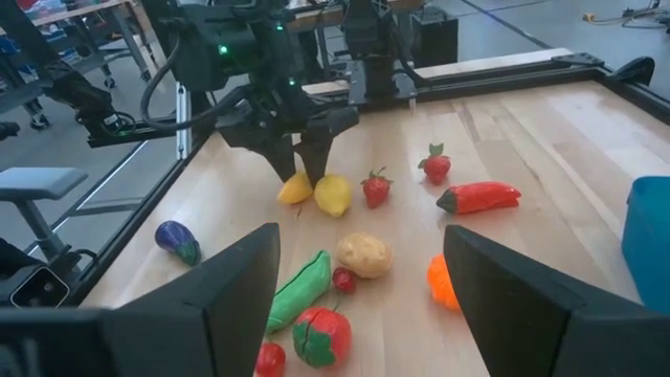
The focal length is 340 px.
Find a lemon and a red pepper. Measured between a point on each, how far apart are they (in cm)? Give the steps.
Lemon: at (331, 190), depth ≈ 40.9 cm
Red pepper: at (471, 198), depth ≈ 36.1 cm
Offset across the image ≈ 15.1 cm
Depth offset = 40.9 − 36.1 = 4.8 cm
Total distance = √(offset across the image² + depth offset²) = √(15.1² + 4.8²) = 15.8 cm
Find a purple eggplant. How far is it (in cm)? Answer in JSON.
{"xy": [175, 240], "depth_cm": 38.6}
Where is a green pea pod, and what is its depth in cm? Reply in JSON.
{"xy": [308, 284], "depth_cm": 30.4}
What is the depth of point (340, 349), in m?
0.251
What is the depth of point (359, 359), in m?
0.267
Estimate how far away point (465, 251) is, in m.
0.091
